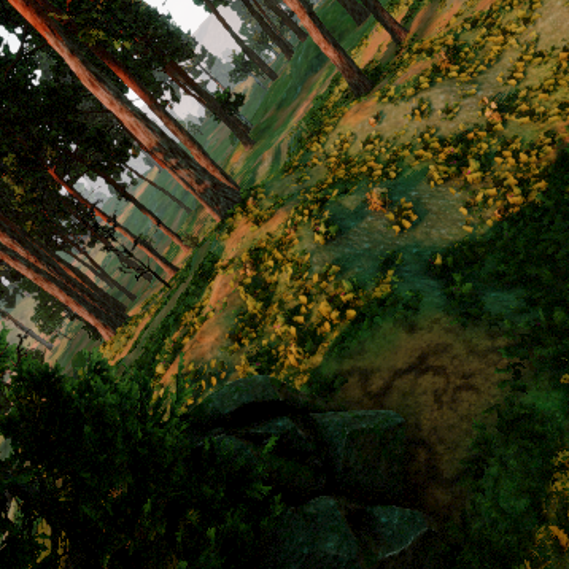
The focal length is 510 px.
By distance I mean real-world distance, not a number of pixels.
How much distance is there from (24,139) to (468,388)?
37.8 m

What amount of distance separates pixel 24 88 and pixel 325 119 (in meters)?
25.5

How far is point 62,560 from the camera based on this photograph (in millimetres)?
6052

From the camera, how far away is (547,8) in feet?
44.2

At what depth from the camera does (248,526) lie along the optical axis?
4.52 metres

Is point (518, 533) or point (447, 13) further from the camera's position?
point (447, 13)

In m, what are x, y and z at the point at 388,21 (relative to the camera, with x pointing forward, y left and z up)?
(24.10, -5.37, 13.49)

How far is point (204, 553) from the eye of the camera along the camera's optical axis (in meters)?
4.02

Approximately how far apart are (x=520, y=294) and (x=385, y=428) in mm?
4253

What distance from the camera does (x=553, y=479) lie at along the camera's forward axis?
21.6 ft

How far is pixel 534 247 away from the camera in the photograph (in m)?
10.4

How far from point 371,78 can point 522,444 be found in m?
22.0

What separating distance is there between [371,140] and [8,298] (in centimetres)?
7803

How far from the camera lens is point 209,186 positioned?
16.7 m

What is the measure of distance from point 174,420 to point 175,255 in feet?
140

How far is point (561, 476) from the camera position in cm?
651

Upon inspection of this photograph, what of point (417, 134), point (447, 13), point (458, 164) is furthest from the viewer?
point (447, 13)

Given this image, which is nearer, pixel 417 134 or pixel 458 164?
pixel 458 164

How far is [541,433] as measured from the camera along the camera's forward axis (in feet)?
22.9

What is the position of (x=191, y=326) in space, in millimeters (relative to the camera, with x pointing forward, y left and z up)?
(14691, 2577, -1061)

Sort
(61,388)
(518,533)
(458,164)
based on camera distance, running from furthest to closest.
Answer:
1. (458,164)
2. (518,533)
3. (61,388)

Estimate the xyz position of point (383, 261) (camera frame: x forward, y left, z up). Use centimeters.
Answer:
(1186, -233, 60)

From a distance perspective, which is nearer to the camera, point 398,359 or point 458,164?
point 398,359
